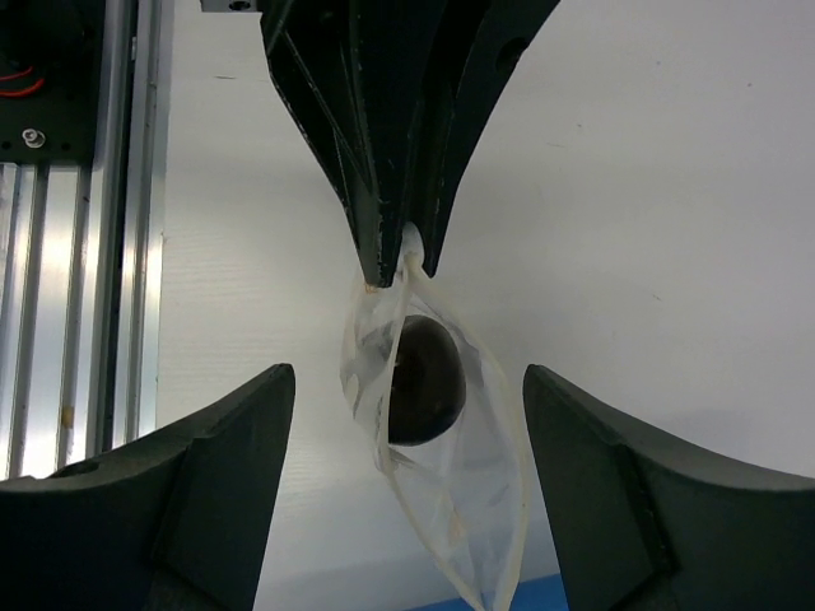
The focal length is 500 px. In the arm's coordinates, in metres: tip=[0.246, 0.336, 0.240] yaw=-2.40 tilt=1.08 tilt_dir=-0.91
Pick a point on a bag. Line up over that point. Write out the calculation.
Bag: at (428, 395)
Where the gripper would land: (398, 380)
Offset right in the picture ≈ 0.013 m
Offset up in the picture ≈ -0.005 m
Picture right, in the arm's axes = (cos(yaw), sin(yaw)) = (cos(-2.40), sin(-2.40)) = (-0.737, -0.675)
Picture up, in the arm's axes = (-sin(yaw), cos(yaw)) = (0.675, -0.737)
Move = offset right × picture right + offset up × picture up = 0.013 × (-0.737, -0.675) + (-0.005) × (0.675, -0.737) = (-0.013, -0.005) m
New position = tip + move = (0.246, 0.336) + (-0.013, -0.005) = (0.233, 0.331) m
Length of the move = √((-0.013)² + (-0.005)²) = 0.014 m
Lined up before moving (within 0.02 m)? 0.014 < 0.02, so yes
